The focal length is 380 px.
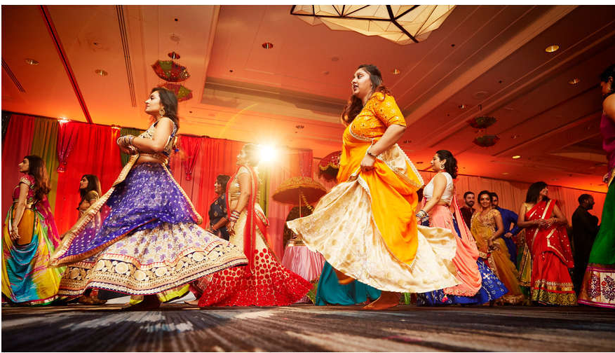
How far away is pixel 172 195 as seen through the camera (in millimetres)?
2387

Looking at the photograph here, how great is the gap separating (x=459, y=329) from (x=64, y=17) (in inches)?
235

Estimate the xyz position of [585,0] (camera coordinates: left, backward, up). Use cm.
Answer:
(-158, -212, 100)

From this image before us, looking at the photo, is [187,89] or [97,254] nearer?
[97,254]

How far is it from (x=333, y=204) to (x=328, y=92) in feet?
18.9

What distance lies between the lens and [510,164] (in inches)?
463

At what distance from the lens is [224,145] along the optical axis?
31.2ft

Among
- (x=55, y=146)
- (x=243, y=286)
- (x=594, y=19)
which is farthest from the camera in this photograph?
(x=55, y=146)

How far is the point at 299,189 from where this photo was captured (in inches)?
282

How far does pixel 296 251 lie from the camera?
639 centimetres

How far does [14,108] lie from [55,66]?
2351mm

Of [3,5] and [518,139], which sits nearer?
[3,5]

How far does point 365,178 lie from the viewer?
223 centimetres

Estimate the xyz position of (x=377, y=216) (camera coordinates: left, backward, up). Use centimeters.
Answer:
(-39, -210, -22)

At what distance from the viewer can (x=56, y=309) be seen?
2090mm

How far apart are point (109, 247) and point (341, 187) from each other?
1.35m

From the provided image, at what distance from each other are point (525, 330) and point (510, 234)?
5134mm

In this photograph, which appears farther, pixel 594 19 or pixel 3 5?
pixel 594 19

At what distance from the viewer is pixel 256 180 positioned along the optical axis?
11.9 ft

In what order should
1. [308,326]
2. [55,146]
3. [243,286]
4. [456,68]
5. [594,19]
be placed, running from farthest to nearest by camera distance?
[55,146]
[456,68]
[594,19]
[243,286]
[308,326]

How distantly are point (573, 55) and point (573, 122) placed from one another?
3079mm

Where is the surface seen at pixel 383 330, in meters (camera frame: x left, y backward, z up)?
(-0.24, -1.21, -0.50)

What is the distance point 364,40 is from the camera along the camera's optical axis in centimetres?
598
